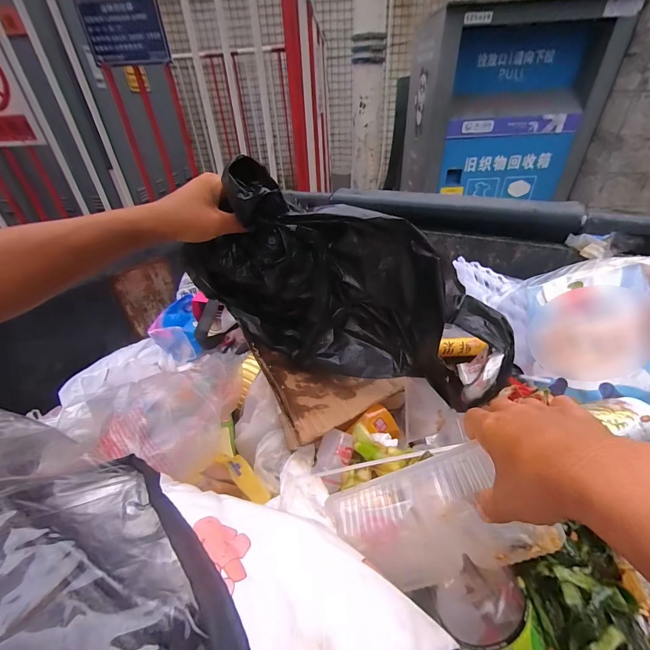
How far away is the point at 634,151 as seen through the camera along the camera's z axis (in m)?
1.801

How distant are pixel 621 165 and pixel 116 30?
8.554 ft

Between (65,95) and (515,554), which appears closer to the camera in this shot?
(515,554)

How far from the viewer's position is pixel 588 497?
0.422ft

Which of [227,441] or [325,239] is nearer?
[325,239]

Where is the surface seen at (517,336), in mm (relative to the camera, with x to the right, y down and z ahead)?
(303, 18, 499)

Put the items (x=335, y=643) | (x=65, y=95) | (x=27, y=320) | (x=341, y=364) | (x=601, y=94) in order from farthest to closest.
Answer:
(x=601, y=94) > (x=65, y=95) > (x=27, y=320) > (x=341, y=364) > (x=335, y=643)

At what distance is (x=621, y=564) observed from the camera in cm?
28.5

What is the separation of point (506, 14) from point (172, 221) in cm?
234.9

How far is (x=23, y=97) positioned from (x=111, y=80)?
0.682 metres

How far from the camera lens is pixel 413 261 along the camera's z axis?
350 millimetres

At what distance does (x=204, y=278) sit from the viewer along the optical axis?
388 mm

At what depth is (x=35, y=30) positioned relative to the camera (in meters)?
1.419

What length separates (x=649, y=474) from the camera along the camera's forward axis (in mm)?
120

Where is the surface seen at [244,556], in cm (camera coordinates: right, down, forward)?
(-4.5, 13.0, 17.8)

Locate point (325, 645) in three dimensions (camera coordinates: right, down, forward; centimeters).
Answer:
(0.0, 15.3, 15.1)

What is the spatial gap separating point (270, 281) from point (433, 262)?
7.01 inches

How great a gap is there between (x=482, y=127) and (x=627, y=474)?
2.440m

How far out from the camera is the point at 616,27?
168.0 cm

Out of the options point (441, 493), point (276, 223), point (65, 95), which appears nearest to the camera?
point (441, 493)

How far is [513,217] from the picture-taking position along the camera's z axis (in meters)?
0.577

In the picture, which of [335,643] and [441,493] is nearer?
[335,643]

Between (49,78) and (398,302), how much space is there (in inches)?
90.80
